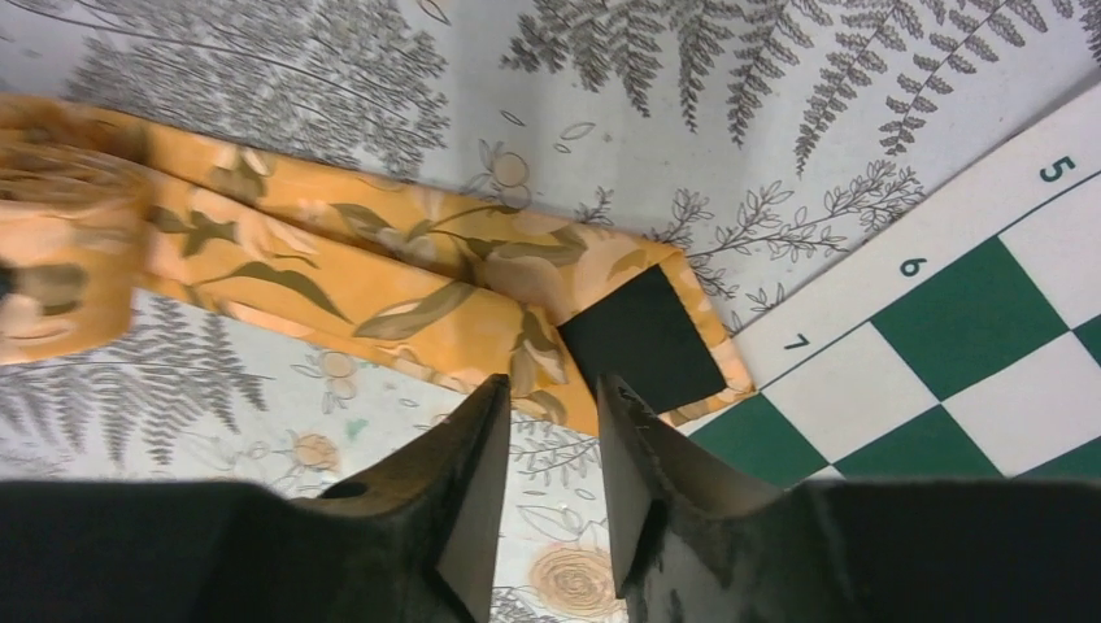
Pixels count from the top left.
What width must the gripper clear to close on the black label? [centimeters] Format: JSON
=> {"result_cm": 3.9}
